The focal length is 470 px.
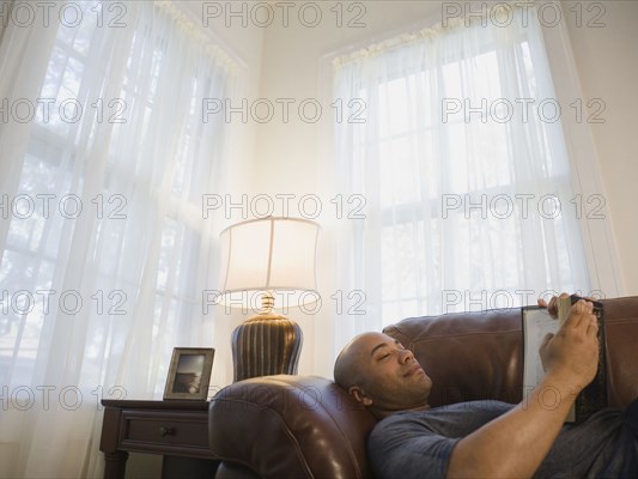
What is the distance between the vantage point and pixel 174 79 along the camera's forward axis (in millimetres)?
2335

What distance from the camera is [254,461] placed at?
2.91 feet

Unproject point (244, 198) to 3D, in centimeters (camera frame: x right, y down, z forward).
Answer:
(-44, -24, 281)

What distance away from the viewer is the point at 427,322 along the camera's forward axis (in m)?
1.44

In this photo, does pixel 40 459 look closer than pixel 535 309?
No

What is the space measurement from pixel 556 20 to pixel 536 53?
0.18 m

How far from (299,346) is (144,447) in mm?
634

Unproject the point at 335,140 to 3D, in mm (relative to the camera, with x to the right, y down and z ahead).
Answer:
(93, -549, 2631)

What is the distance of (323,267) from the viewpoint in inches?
95.5

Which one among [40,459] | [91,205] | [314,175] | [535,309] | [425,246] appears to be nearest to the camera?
[535,309]

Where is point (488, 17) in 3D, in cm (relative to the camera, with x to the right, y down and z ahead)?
(85, -112, 238)

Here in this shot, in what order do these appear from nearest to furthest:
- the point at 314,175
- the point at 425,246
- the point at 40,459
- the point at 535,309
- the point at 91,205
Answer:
the point at 535,309, the point at 40,459, the point at 91,205, the point at 425,246, the point at 314,175

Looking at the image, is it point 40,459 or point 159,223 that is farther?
point 159,223

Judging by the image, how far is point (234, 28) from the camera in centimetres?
298

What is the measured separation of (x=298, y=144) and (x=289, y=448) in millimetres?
2178

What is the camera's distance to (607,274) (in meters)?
1.82

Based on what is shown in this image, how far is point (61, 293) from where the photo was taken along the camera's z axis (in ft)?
5.42

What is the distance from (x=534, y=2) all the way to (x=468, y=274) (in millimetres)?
1382

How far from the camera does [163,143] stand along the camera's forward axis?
2210mm

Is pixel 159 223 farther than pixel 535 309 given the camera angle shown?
Yes

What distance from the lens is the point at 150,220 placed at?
2060mm

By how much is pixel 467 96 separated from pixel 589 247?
92cm

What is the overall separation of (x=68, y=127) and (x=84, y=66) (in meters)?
0.29
